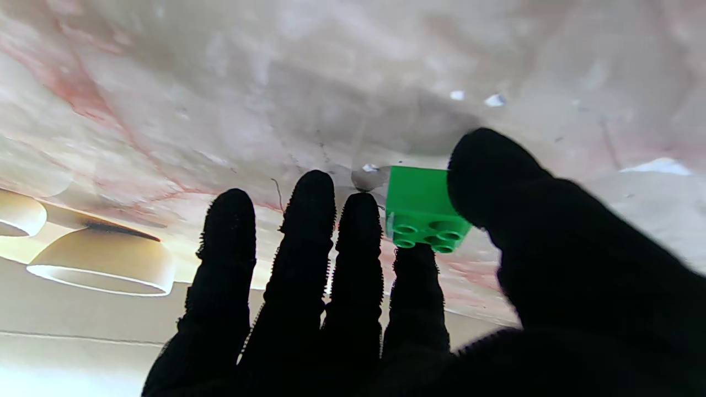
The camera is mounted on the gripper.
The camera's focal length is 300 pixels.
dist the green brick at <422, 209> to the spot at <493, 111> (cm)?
About 3.8 centimetres, straight-line.
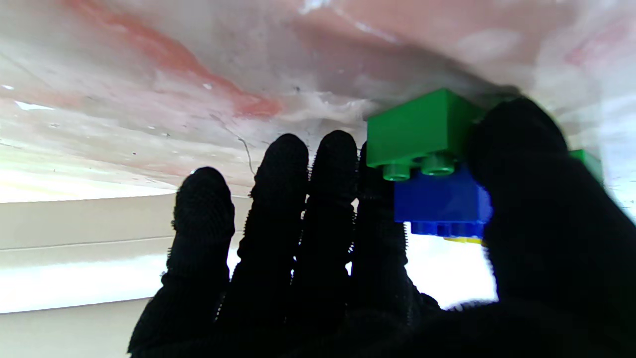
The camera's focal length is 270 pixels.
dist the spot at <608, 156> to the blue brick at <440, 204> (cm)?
About 10.9 centimetres, straight-line.
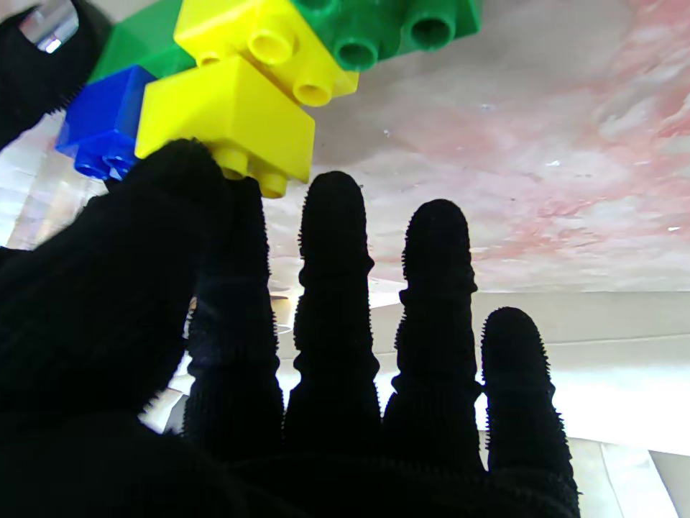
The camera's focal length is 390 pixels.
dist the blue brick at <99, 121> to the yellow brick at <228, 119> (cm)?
About 4.7 centimetres, straight-line.
